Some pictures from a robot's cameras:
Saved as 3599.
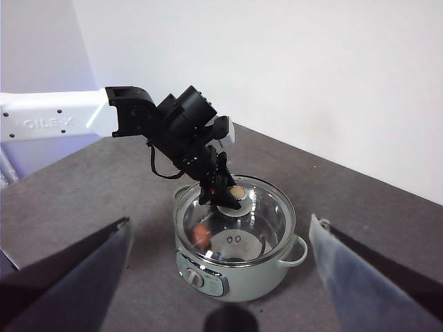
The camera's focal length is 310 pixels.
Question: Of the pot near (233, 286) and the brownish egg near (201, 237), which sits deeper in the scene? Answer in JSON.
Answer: {"result": "brownish egg"}

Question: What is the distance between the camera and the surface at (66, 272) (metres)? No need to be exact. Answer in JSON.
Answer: {"result_m": 0.08}

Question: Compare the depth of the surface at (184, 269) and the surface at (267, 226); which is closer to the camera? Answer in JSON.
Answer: {"result": "surface at (184, 269)"}

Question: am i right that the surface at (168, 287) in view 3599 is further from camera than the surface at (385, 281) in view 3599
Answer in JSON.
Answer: {"result": true}

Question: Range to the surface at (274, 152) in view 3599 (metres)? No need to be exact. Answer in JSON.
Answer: {"result_m": 1.00}

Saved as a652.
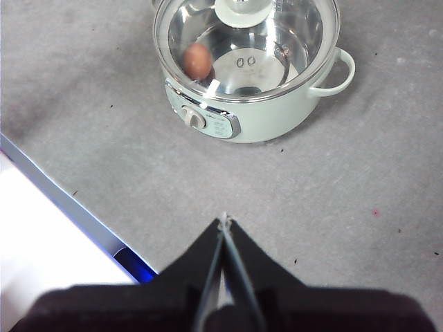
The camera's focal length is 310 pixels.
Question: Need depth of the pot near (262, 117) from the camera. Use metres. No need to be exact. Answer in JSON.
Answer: {"result_m": 0.40}

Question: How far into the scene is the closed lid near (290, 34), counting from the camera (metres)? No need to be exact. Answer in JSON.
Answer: {"result_m": 0.47}

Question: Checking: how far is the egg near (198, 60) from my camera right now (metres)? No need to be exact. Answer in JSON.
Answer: {"result_m": 0.47}

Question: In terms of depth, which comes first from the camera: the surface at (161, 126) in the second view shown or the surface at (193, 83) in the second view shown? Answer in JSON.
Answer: {"result": "surface at (193, 83) in the second view shown"}

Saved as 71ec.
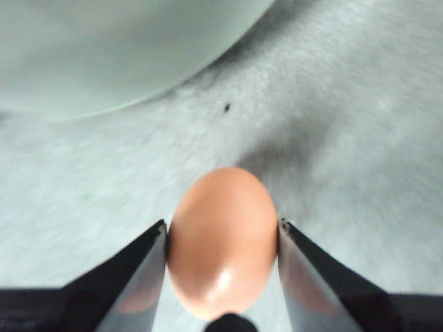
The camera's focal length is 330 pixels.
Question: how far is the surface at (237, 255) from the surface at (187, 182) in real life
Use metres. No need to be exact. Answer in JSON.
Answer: {"result_m": 0.07}

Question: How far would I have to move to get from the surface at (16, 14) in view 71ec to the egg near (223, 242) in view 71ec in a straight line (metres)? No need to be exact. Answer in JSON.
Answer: {"result_m": 0.10}

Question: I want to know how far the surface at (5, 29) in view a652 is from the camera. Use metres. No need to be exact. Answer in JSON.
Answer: {"result_m": 0.62}

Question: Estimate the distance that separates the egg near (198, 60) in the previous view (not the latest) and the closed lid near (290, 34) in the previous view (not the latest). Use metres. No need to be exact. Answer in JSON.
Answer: {"result_m": 0.14}

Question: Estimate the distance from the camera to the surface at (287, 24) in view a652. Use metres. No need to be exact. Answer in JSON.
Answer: {"result_m": 0.46}

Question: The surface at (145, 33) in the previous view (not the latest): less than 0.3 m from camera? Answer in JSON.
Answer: {"result": false}

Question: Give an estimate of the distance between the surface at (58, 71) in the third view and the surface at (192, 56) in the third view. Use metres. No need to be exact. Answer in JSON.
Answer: {"result_m": 0.04}

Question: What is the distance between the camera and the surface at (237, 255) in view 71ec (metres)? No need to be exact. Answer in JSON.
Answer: {"result_m": 0.11}

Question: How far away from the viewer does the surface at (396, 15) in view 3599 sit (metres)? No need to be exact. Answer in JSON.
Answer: {"result_m": 0.67}

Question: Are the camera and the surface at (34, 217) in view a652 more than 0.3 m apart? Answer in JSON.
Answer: {"result": true}

